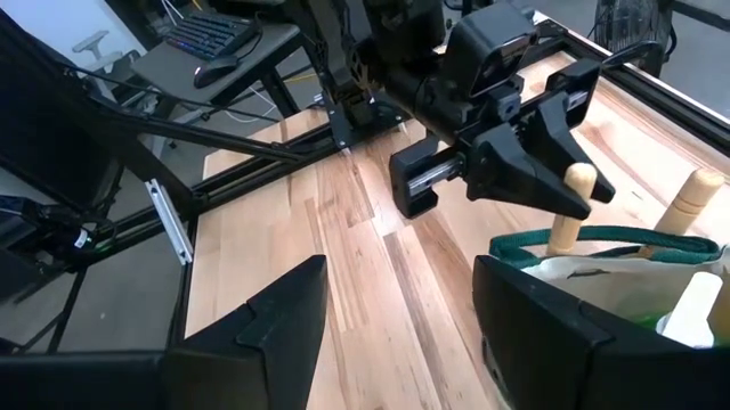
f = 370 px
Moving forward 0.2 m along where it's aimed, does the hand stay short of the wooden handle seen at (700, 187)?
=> no
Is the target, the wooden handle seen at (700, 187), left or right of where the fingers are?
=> That's right.
